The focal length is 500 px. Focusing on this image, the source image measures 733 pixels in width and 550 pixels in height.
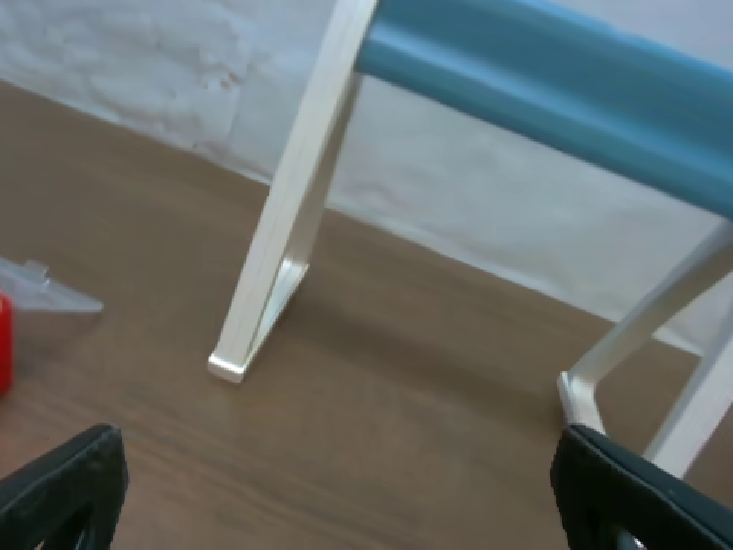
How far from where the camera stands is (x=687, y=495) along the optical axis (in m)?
0.070

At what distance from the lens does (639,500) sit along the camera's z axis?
0.075 meters

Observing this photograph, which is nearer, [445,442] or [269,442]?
[269,442]

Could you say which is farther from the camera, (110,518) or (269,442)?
(269,442)

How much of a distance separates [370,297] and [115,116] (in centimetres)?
41.7

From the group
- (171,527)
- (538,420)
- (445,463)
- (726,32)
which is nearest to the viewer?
(171,527)

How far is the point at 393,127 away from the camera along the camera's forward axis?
59.6 cm

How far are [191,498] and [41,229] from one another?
274mm

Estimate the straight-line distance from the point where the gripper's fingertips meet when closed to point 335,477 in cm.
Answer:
22.6

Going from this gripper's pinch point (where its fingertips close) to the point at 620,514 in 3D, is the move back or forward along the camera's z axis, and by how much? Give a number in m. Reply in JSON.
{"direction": "back", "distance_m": 0.021}

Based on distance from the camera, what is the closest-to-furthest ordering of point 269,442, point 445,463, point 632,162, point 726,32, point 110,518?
point 110,518 → point 632,162 → point 269,442 → point 445,463 → point 726,32

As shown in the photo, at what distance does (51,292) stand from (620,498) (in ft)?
1.218

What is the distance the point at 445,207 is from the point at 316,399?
35.0 cm

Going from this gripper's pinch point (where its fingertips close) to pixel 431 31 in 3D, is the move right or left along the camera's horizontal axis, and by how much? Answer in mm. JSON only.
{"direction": "right", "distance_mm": 41}

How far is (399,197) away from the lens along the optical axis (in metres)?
0.631

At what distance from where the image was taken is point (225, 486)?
0.272 meters

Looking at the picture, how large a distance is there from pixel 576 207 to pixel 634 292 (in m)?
0.140

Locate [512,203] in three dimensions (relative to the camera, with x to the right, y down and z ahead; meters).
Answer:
(0.176, -0.086, 0.619)

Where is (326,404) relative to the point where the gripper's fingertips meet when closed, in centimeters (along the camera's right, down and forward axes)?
(-2.4, 6.0, 25.5)

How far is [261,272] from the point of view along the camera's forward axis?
0.321 meters

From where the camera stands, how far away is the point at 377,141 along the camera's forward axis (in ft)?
1.984

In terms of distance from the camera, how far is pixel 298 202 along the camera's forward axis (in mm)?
308

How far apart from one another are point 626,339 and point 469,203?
26.1 cm

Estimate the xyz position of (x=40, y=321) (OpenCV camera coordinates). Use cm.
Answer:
(-21.8, 3.1, 32.0)

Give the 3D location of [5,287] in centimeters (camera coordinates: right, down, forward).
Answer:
(-24.8, 0.9, 32.8)

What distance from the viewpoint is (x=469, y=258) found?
654 millimetres

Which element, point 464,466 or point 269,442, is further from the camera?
point 464,466
